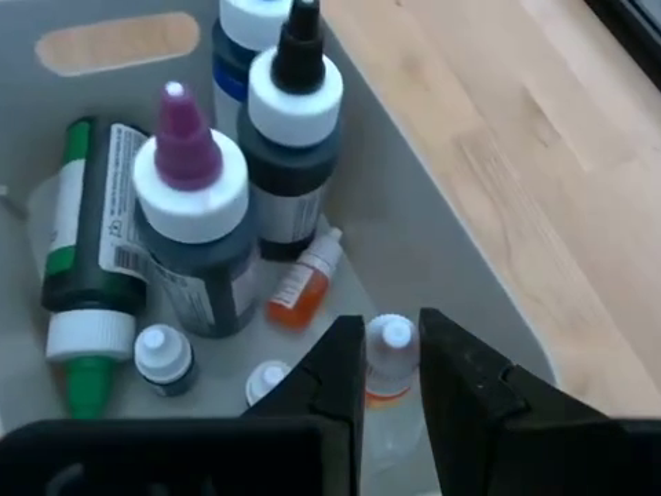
Measured in 3D, the distance from the small white-capped bottle seen at (389, 354) to the point at (72, 88) is 6.3 inches.
Taking depth into account, the point at (167, 368) and the tray seen at (482, 298) are 4.0 inches apart.
The camera sees the small white-capped bottle seen at (389, 354) at a depth of 3.7 inches.
From the viewpoint, the point at (167, 368) is farther than the point at (139, 208) by approximately 1.0 inches.
The tray seen at (482, 298) has a depth from the camera of 5.5 inches.
The point at (467, 94) sits 11.2 inches from the camera.
